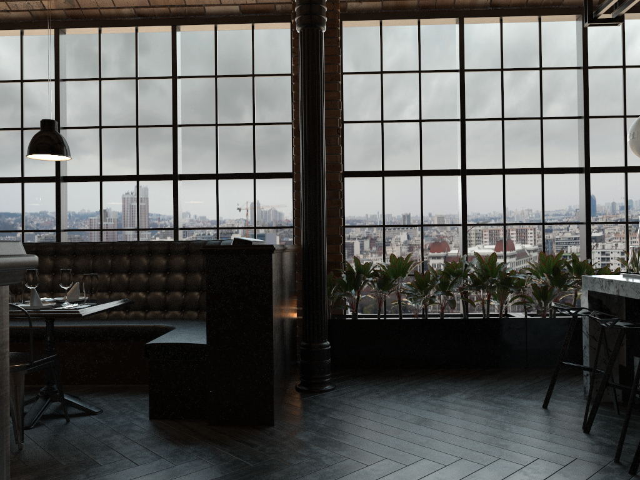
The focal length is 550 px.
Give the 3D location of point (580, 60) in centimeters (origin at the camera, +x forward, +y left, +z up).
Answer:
(560, -264, 182)

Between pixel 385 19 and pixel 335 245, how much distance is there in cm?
236

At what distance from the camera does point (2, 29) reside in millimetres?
5763

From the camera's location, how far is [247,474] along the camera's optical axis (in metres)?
2.78

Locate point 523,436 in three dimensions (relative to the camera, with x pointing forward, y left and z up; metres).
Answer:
(3.27, -1.20, -1.16)

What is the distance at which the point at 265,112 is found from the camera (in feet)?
18.8

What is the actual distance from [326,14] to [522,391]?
12.9 ft

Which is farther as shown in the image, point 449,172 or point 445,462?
point 449,172

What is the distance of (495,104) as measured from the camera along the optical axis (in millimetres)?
5659

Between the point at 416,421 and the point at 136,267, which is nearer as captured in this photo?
the point at 416,421

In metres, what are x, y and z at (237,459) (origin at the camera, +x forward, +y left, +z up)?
(2.98, 0.44, -1.18)

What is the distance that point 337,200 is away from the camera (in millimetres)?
5503

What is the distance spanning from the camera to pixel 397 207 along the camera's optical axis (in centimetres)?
568

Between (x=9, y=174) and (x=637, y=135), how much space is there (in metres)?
5.78

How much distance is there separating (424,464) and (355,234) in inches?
121

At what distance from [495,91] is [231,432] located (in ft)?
13.9

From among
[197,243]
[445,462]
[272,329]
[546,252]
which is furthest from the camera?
[546,252]

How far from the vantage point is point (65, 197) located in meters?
5.81

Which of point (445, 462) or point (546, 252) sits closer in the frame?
point (445, 462)

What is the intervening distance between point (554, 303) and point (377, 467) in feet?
5.83

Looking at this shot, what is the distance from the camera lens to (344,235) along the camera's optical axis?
5.62 m

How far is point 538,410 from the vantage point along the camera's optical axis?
3.77 meters

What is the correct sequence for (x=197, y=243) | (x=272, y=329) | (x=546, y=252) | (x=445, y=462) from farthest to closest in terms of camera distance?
(x=546, y=252), (x=197, y=243), (x=272, y=329), (x=445, y=462)
